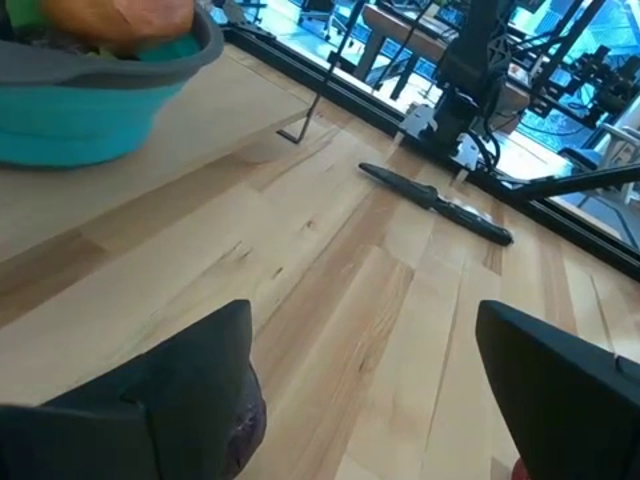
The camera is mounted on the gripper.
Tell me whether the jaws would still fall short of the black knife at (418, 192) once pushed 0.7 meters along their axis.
No

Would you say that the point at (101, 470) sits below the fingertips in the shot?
Yes

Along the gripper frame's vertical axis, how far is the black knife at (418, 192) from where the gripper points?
0.060 meters down

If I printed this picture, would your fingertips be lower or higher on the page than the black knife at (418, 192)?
Lower

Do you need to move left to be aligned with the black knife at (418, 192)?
No

